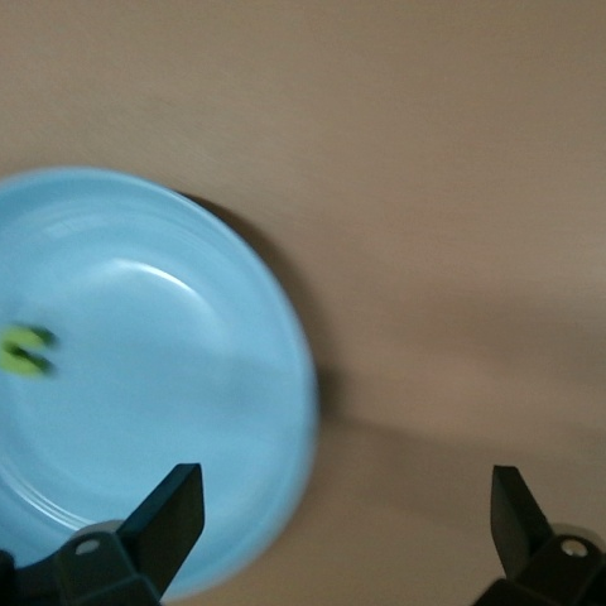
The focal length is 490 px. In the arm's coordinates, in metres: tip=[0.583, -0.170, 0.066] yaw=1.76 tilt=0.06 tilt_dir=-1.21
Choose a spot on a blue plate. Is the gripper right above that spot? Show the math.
Blue plate: pixel (178, 356)
Where the gripper would land: (365, 422)
Gap right in the image ≈ -0.088 m
Gap up in the image ≈ 0.034 m
Image right, in the arm's axes = (cos(yaw), sin(yaw)) = (cos(1.76), sin(1.76)) = (-0.188, 0.982)
Image up, in the arm's axes = (-sin(yaw), cos(yaw)) = (-0.982, -0.188)
Move = gap right × image right + gap up × image up = -0.088 × (-0.188, 0.982) + 0.034 × (-0.982, -0.188) = (-0.017, -0.093) m
Goal = tip + move = (0.583, -0.170) + (-0.017, -0.093) = (0.566, -0.263) m
Distance to move = √((-0.017)² + (-0.093)²) = 0.095 m
Lined up (within 0.02 m)? 0.095 ≥ 0.02, so no
